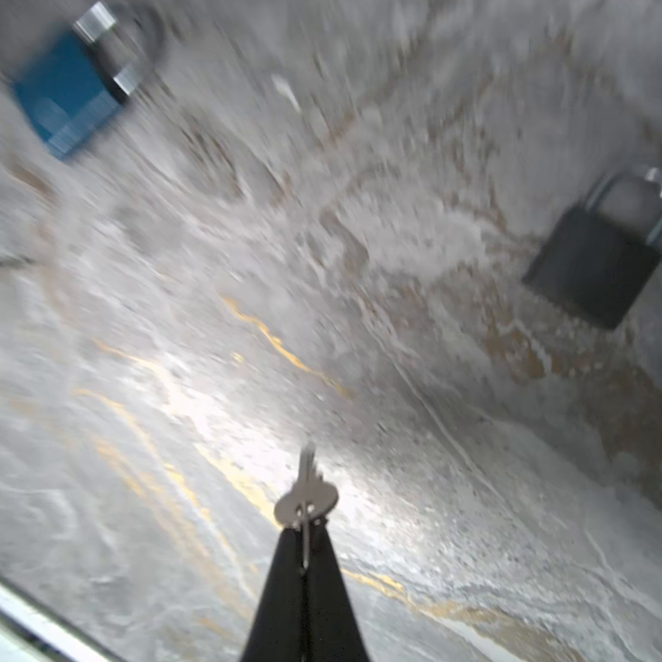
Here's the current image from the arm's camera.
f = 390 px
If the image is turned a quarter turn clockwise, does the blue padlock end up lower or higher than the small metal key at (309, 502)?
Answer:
Higher.
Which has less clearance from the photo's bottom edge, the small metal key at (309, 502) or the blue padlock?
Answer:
The small metal key.
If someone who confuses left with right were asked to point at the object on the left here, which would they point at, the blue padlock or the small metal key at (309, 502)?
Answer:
The small metal key.
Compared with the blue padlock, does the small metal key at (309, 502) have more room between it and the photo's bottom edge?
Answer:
No.
